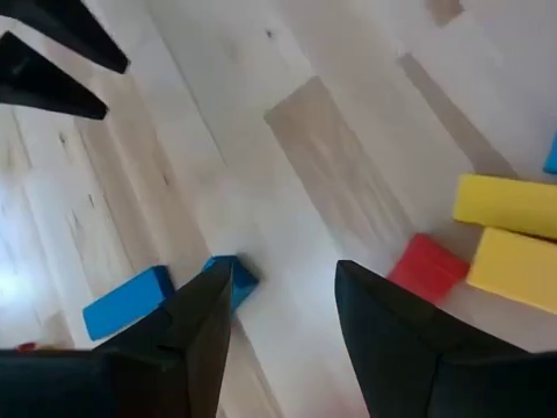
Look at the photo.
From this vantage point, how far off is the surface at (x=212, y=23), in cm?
Approx. 29.3 cm.

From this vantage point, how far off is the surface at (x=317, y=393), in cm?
Approx. 23.9 cm.

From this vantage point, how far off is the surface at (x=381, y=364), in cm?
Approx. 7.9 cm.

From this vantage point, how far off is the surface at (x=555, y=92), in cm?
Approx. 20.1 cm.

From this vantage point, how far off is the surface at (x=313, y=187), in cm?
Approx. 25.0 cm.

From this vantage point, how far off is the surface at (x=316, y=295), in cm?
Approx. 24.4 cm.

